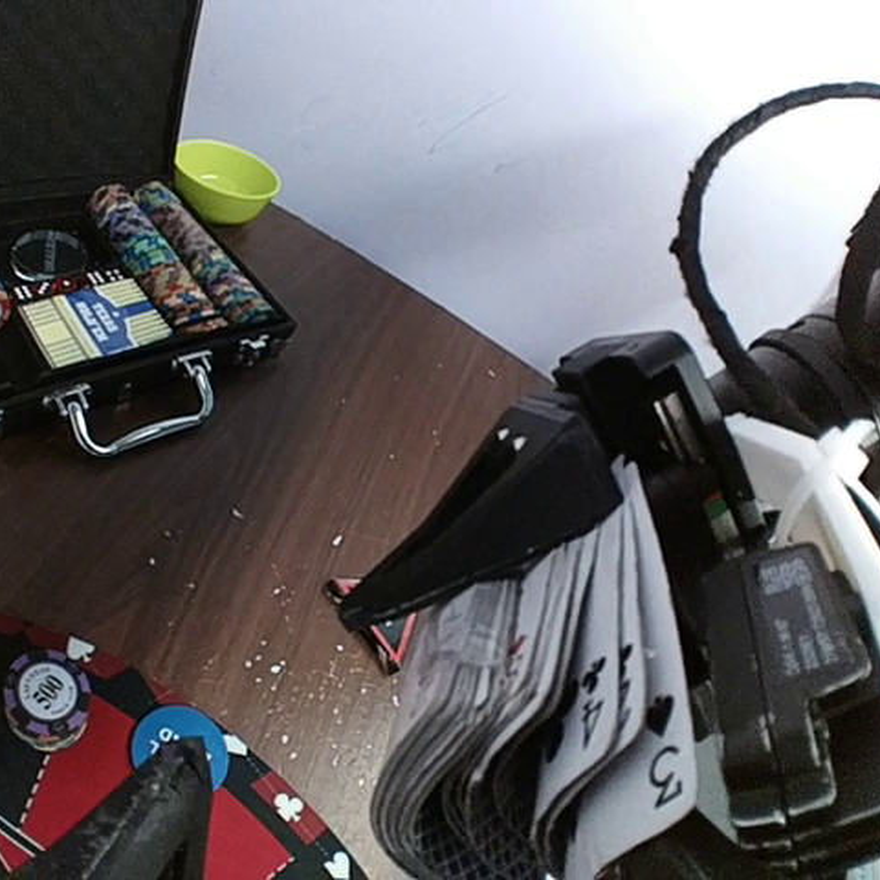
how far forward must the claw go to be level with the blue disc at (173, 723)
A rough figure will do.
Roughly 13 centimetres.
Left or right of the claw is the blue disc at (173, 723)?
Left.
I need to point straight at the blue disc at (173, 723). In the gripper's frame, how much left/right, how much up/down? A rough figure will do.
Left by 11 centimetres, down by 14 centimetres.
